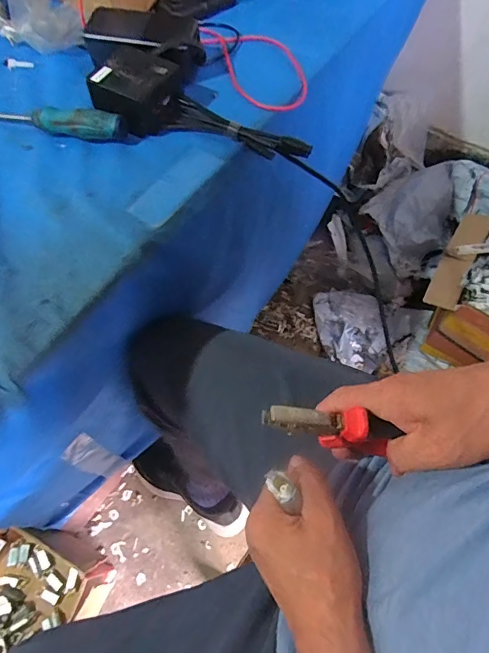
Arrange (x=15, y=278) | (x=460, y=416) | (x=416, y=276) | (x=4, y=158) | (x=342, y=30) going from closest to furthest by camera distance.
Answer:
(x=460, y=416), (x=15, y=278), (x=4, y=158), (x=342, y=30), (x=416, y=276)

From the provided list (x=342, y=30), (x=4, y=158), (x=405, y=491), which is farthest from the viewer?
(x=342, y=30)

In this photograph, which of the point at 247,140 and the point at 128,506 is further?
the point at 128,506

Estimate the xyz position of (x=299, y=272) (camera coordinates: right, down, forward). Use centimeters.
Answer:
(14.4, -14.1, 111.3)

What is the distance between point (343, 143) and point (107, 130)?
60.3 centimetres

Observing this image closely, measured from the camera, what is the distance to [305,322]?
1069 mm

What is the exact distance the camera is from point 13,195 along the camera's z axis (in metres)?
0.434

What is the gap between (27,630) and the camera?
0.776 m

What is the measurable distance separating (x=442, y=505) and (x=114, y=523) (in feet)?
2.567

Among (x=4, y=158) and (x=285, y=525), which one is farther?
(x=4, y=158)

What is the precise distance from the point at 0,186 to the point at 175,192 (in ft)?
0.601

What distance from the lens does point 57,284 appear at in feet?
1.258

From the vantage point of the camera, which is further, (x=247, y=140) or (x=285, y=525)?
(x=247, y=140)

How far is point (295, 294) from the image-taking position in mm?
1102

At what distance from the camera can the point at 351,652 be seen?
0.246m

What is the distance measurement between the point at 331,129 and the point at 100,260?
0.665m

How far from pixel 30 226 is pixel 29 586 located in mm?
736

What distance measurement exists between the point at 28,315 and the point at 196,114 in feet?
0.922

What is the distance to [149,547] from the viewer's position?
851 mm

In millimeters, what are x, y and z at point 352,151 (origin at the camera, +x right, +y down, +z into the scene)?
(235, -381, 926)

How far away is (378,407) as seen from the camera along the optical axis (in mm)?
294

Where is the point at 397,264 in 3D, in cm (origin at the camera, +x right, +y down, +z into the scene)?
(37.2, -15.1, 103.4)

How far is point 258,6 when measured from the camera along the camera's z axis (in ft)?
2.052
